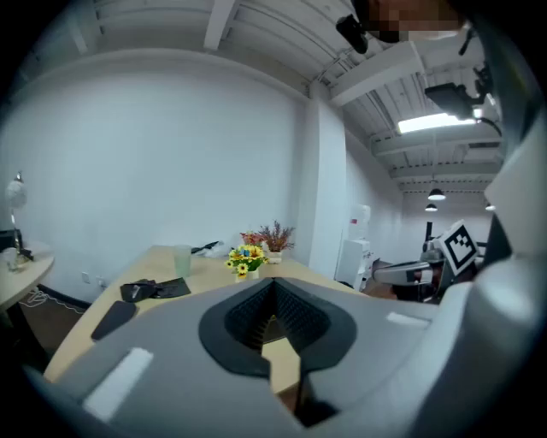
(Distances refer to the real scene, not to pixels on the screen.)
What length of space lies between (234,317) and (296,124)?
1.806 meters

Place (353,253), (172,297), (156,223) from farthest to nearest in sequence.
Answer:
(353,253) → (156,223) → (172,297)

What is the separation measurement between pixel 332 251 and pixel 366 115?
9.577ft

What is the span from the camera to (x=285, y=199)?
1.380 meters

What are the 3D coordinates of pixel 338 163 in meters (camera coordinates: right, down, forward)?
(0.818, -0.669, 1.479)

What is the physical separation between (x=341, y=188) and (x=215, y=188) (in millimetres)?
1466

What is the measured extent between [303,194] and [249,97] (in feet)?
3.918

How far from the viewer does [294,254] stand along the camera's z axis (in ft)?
4.603

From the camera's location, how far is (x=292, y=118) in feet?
4.428

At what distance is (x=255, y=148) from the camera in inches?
44.69

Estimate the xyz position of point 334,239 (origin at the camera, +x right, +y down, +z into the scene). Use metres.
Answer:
(0.770, 0.293, 1.533)

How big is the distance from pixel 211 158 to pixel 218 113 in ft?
1.410

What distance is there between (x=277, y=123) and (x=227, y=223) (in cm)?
118.1

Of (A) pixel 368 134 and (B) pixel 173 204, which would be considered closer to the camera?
(B) pixel 173 204

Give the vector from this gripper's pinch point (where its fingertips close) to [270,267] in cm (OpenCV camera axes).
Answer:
(-3.0, 27.0, 66.6)

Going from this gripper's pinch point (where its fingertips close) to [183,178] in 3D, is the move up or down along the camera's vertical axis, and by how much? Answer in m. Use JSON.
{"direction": "up", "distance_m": 0.339}

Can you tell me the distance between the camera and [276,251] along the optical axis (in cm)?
83.5

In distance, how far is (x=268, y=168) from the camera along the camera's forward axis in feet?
4.054

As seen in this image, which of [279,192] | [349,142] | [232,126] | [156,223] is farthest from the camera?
[349,142]

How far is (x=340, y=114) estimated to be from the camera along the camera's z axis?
1.523 metres

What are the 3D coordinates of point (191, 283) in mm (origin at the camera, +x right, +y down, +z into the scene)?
(-336, 277, 439)

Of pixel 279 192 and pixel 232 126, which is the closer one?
pixel 232 126

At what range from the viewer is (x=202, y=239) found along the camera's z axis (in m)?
0.955

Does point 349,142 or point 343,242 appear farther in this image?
point 349,142

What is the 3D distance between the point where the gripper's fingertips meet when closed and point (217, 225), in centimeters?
102.2

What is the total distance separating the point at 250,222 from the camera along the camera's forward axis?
3.880 feet

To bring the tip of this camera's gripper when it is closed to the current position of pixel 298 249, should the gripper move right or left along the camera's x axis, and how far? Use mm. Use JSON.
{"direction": "right", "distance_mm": 262}
